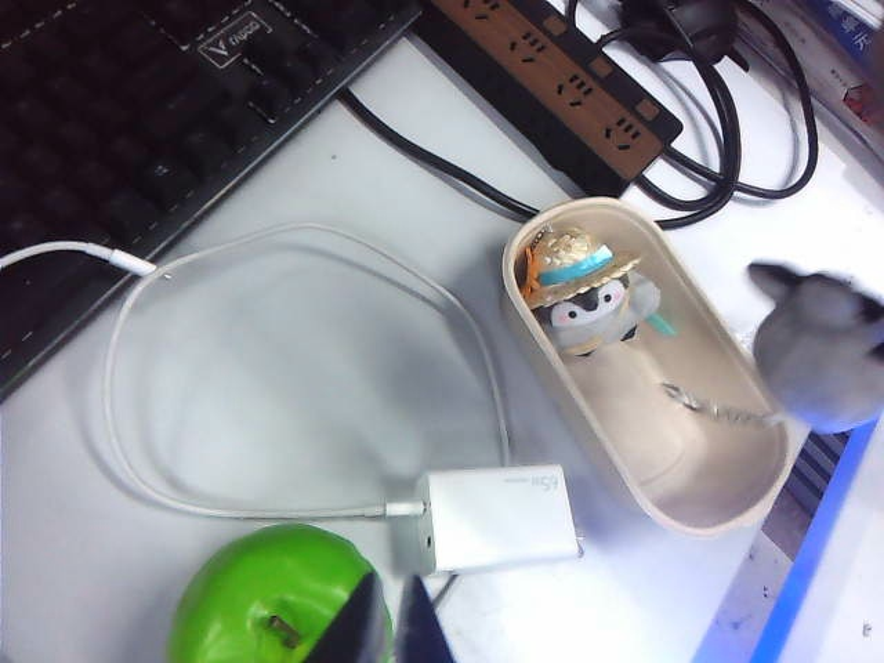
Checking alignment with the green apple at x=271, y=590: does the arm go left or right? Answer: Left
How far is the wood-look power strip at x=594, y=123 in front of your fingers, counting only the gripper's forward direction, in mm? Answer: Roughly 354 mm
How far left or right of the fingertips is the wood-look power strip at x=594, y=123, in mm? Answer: 96 mm right
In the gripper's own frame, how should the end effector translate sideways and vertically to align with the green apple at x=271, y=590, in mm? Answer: 53 mm left, then 98 mm down
